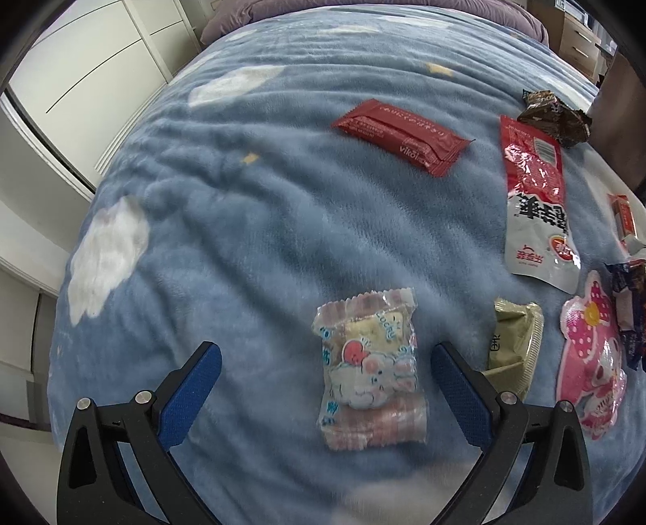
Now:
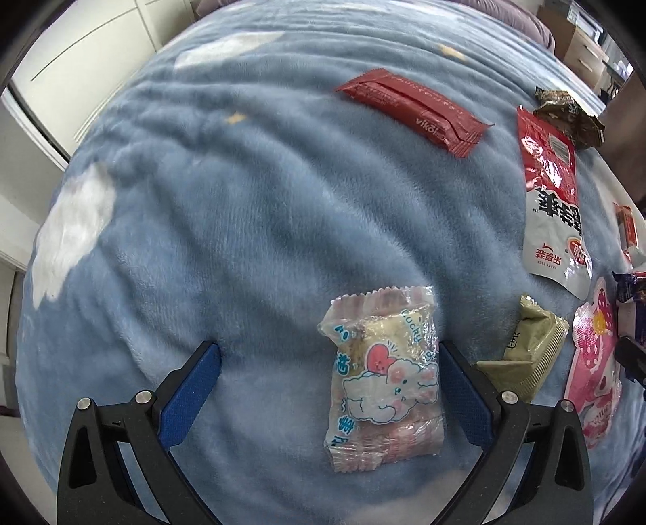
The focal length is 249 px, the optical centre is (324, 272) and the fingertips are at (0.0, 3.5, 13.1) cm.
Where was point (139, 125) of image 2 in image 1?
[164, 162]
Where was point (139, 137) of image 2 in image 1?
[166, 174]
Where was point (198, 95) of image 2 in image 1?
[215, 135]
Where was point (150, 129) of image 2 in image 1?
[175, 166]
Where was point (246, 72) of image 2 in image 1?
[254, 111]
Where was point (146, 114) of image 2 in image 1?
[169, 152]
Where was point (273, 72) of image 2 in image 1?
[279, 110]
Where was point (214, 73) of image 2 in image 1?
[226, 112]
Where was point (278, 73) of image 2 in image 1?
[283, 112]
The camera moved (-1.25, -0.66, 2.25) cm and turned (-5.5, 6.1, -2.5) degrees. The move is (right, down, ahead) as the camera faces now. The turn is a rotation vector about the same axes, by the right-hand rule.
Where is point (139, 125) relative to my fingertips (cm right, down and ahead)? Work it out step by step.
In image 1: (164, 162)
Lens distortion: too large to triangulate
Estimated depth ≈ 14.5 cm
Right of the camera ≈ -16.4 cm
Down from the camera ≈ -13.1 cm
Offset = (right, down, depth) − fingertips = (-16.4, -13.1, 14.5) − (0.0, 3.5, 13.1) = (-16.4, -16.6, 1.4) cm
Between the fingers? no
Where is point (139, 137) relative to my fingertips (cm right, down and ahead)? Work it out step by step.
In image 1: (166, 174)
Lens distortion: too large to triangulate
Estimated depth ≈ 13.9 cm
Right of the camera ≈ -15.2 cm
Down from the camera ≈ -11.1 cm
Offset = (right, down, depth) − fingertips = (-15.2, -11.1, 13.9) − (0.0, 3.5, 13.1) = (-15.2, -14.6, 0.8) cm
Between the fingers? no
